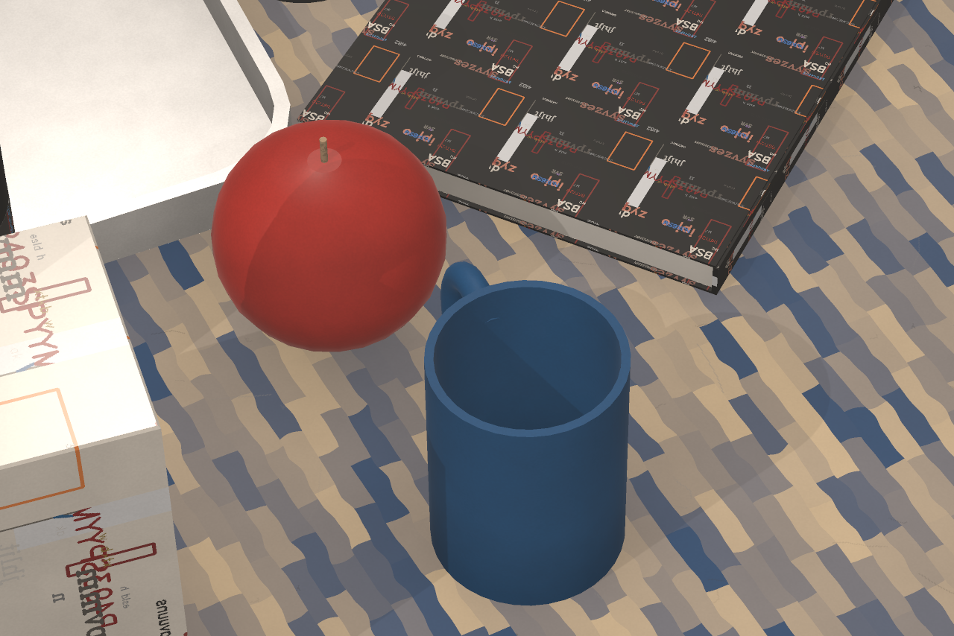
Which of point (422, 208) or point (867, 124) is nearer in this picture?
point (422, 208)

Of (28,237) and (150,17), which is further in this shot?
(150,17)

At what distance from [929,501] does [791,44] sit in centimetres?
21.1

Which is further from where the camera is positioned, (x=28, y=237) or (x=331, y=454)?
(x=331, y=454)

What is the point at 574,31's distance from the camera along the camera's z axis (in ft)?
4.251

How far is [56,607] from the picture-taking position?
102.7 centimetres

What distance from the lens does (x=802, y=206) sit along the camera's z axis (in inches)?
49.42

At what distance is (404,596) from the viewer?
3.742ft

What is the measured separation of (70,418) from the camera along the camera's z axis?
984mm

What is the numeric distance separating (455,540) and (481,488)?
0.037 m

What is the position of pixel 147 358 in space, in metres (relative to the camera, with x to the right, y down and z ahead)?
(-0.116, 0.014, 1.211)

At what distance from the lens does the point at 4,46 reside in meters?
1.311

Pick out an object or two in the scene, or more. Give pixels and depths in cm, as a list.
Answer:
- mug (518, 482): 108.8 cm

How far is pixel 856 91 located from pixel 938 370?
14.0 centimetres

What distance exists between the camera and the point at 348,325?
3.847 feet

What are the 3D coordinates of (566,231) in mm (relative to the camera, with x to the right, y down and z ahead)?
(33, -31, 1244)

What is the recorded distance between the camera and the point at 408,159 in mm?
1183
